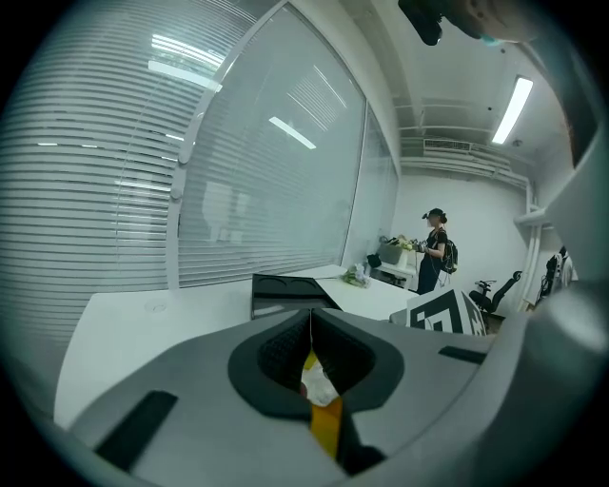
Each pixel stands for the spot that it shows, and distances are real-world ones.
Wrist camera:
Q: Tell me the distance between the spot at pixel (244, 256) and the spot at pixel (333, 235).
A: 624 mm
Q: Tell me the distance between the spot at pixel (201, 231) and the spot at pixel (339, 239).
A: 859 mm
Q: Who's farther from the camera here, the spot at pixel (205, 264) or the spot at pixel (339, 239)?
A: the spot at pixel (339, 239)
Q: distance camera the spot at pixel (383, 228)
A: 2146 mm
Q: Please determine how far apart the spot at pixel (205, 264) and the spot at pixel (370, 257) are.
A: 1642 mm
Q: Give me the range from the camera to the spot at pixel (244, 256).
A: 514 mm
